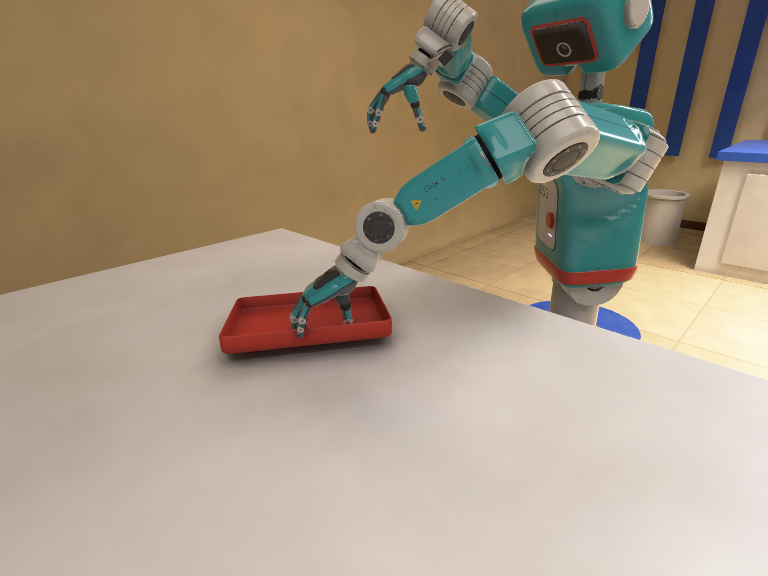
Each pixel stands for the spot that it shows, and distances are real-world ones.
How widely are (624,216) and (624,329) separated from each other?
0.922m

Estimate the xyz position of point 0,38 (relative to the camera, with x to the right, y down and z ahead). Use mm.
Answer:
(-1451, -944, 1625)

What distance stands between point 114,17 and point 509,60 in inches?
128.32

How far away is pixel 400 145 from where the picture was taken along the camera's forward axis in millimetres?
3253

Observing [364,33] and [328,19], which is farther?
[364,33]

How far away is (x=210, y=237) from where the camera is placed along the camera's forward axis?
7.879 feet

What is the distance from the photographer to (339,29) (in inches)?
103.49

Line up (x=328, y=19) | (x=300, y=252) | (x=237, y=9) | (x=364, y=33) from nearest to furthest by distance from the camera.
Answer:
(x=300, y=252)
(x=237, y=9)
(x=328, y=19)
(x=364, y=33)

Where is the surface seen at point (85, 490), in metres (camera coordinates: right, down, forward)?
(-0.257, 0.175, 0.370)

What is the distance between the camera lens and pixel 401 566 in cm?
30.2

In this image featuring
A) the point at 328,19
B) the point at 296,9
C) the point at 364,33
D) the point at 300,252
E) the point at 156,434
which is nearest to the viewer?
the point at 156,434

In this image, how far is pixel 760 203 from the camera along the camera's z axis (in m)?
2.915

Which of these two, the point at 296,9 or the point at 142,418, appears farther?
the point at 296,9

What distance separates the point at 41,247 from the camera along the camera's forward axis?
1.879 meters

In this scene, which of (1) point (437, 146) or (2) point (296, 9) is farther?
(1) point (437, 146)

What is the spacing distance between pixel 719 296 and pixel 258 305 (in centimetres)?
328.3

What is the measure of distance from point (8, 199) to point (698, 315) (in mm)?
3615

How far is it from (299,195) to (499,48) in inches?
95.48

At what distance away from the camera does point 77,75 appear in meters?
1.812

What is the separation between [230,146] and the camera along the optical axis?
92.38 inches

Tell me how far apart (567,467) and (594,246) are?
459 millimetres

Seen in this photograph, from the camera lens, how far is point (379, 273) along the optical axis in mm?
827

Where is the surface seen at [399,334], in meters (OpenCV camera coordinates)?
(0.022, 0.066, 0.607)
